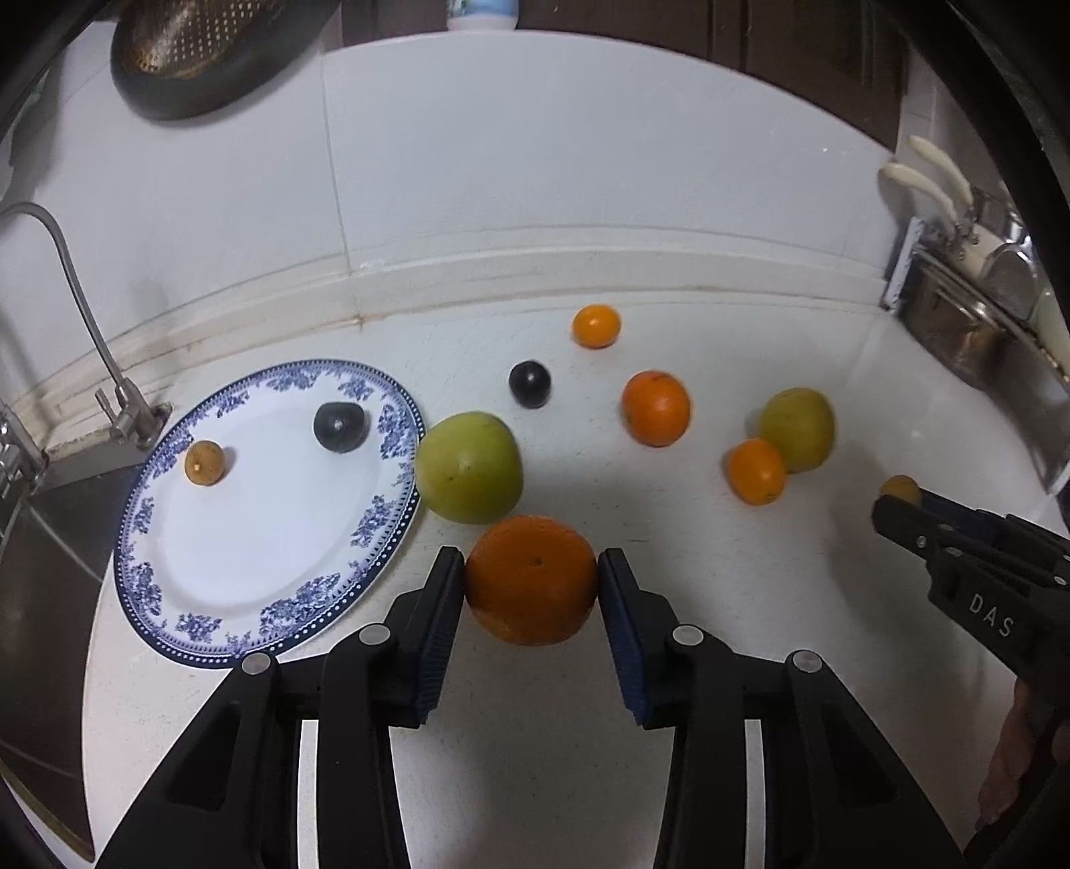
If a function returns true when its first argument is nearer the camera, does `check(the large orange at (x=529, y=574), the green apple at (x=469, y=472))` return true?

yes

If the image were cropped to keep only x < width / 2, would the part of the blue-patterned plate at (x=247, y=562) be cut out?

no

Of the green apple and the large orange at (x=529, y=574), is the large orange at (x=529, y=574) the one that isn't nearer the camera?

no

